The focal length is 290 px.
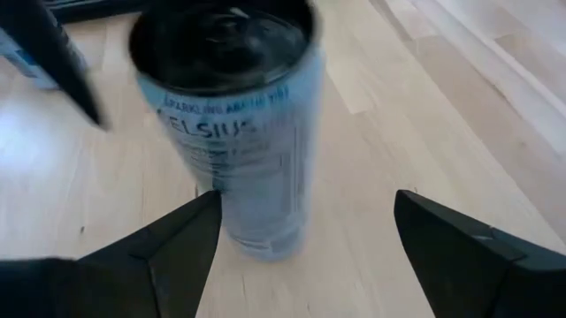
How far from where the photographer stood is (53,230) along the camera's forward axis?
0.22 metres

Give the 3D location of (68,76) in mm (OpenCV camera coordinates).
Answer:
(-73, -28, 98)

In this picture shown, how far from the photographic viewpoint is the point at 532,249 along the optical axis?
0.06 meters

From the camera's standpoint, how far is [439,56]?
300 millimetres

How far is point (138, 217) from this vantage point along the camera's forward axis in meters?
0.22

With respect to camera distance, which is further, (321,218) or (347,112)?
(347,112)

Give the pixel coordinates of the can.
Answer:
[234, 132]

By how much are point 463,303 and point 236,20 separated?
113 millimetres

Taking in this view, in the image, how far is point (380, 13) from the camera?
0.35 m

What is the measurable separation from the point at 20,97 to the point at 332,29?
35.0cm

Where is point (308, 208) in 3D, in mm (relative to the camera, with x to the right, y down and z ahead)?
(20, 37, 215)

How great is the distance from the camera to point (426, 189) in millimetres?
219

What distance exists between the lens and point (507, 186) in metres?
0.22

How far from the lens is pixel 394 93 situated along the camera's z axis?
0.901 ft

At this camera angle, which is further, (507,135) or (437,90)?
(437,90)

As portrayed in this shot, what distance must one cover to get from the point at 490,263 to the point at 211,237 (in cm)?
7.5

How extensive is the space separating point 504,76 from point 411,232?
0.903ft

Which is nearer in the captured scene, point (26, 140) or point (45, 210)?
point (45, 210)
